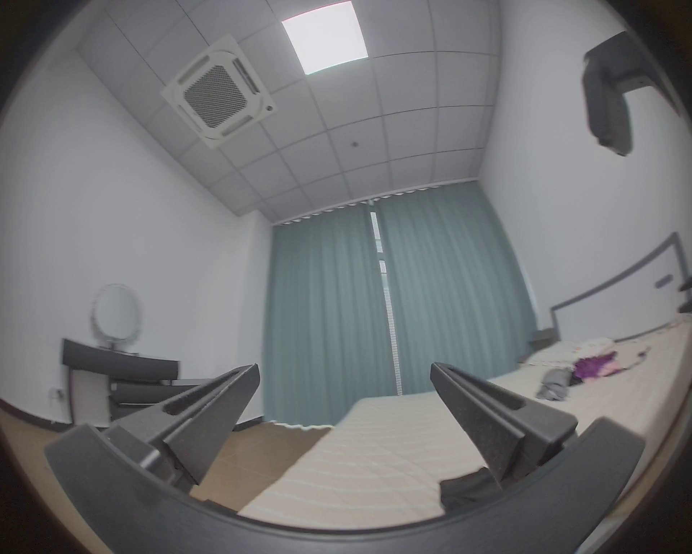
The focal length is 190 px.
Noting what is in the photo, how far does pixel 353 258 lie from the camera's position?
234.8cm

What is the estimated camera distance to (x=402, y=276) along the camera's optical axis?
2080mm

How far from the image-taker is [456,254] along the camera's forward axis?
1988 mm

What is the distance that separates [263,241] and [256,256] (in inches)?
13.45

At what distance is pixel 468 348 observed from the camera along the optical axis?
161.2 cm

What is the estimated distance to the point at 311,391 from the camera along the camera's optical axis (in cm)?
184.8

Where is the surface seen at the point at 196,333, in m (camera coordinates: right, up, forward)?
(-1.678, -0.633, 1.712)

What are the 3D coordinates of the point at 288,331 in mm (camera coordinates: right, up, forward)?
(-700, -668, 2196)

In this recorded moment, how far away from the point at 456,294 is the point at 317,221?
213.9 cm

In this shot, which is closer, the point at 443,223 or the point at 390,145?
the point at 390,145

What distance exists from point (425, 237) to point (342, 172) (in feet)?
4.325

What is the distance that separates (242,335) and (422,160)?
10.033 feet

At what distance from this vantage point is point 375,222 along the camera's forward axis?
2.460 metres

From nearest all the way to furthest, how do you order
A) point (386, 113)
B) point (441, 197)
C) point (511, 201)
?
point (386, 113) → point (511, 201) → point (441, 197)

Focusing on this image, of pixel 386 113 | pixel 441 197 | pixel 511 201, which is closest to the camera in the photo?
pixel 386 113

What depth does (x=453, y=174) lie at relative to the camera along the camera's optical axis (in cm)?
223.2

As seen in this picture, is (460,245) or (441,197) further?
(441,197)

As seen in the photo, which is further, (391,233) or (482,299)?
(391,233)

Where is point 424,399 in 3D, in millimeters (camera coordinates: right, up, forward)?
(574, -892, 1150)

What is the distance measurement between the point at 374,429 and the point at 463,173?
3.101m

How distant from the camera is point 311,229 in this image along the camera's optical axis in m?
2.722

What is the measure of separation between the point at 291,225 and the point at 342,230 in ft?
3.003

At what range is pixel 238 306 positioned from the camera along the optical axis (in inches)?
78.32
